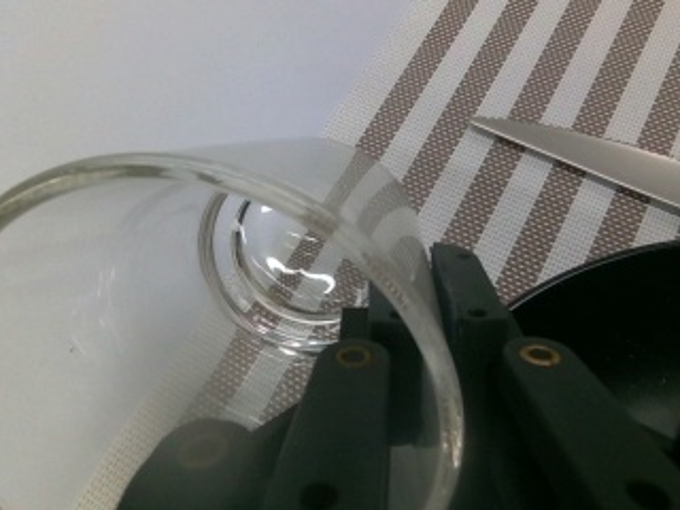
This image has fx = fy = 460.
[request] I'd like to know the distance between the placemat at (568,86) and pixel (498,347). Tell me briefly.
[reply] roughly 5.4 inches
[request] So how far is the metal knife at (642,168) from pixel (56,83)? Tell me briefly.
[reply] roughly 9.5 inches
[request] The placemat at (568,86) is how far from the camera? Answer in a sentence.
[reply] It's about 6.6 inches away.
